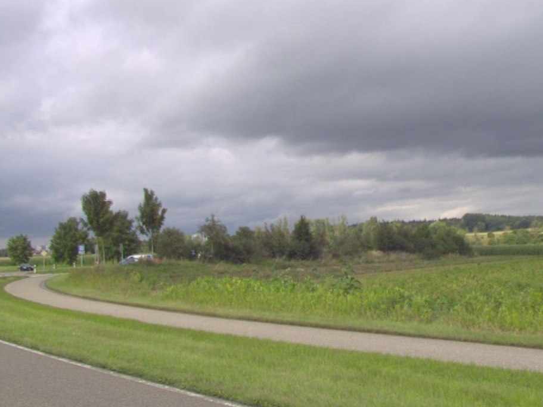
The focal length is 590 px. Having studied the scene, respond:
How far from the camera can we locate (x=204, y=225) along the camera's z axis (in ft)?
216

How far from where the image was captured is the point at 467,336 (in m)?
11.5

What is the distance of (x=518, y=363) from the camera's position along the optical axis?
8.78 meters

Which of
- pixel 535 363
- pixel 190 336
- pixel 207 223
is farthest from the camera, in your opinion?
pixel 207 223

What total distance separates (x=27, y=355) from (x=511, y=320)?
9.48 meters

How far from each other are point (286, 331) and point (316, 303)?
3.16 metres

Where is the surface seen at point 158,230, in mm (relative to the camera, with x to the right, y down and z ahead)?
(-11140, 2648, 59751)

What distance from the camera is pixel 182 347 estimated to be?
1125 cm

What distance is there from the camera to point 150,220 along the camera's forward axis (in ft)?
196

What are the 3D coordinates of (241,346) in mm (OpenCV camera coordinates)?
(-562, 2635, 11142)

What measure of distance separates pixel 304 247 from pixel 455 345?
67303mm

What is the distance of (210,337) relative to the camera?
12.4m

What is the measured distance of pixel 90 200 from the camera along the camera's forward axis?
53.0 metres

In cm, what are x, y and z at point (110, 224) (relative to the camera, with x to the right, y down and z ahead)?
(-1413, 184, 5367)

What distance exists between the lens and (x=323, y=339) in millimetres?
12483

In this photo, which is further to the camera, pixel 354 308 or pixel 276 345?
pixel 354 308

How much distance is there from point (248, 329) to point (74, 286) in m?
27.9

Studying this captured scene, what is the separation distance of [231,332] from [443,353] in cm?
584

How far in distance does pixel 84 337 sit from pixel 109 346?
90.3 inches

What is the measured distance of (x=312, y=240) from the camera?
79033mm

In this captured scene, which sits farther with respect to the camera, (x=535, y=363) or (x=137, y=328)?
(x=137, y=328)

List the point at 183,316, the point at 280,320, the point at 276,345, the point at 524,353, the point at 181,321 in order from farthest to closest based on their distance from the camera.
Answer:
the point at 183,316 > the point at 181,321 > the point at 280,320 > the point at 276,345 > the point at 524,353

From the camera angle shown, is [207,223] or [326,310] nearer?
[326,310]
